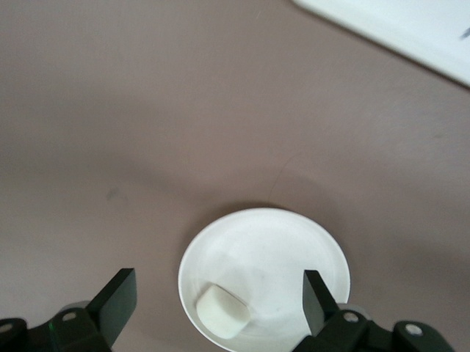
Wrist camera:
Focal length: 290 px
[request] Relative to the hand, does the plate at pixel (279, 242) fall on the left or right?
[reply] right
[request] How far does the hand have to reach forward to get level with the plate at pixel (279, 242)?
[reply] 16.5 centimeters
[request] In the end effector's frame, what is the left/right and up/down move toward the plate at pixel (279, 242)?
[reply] right 5.9 centimeters, down 2.6 centimeters
